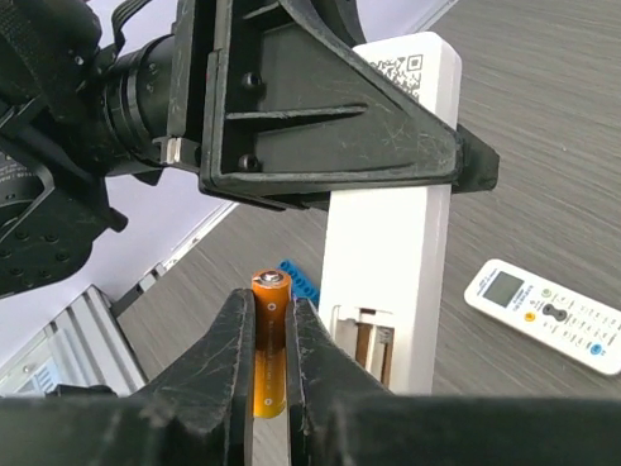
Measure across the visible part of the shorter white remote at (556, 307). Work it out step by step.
Real size ≈ 4.7 cm
Edges: (540, 341), (566, 289)
Size in pixels = √((566 - 540)² + (341 - 289)²) = 58 px
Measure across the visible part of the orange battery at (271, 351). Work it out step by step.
Real size ≈ 3.7 cm
Edges: (271, 270), (271, 417)
Size in pixels = 417 - 270 = 147 px
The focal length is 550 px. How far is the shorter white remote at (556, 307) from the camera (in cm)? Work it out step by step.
Depth = focal length · real size / size in pixels = 550 · 4.7 / 58 = 44.6 cm
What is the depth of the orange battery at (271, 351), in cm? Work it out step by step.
Depth = focal length · real size / size in pixels = 550 · 3.7 / 147 = 13.8 cm
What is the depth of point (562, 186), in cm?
51.4
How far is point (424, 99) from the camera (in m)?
0.168
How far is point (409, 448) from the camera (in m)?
0.033
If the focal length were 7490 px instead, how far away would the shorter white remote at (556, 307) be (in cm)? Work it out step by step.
Depth = focal length · real size / size in pixels = 7490 · 4.7 / 58 = 606.9 cm
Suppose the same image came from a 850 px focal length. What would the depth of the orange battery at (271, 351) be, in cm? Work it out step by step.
Depth = focal length · real size / size in pixels = 850 · 3.7 / 147 = 21.4 cm
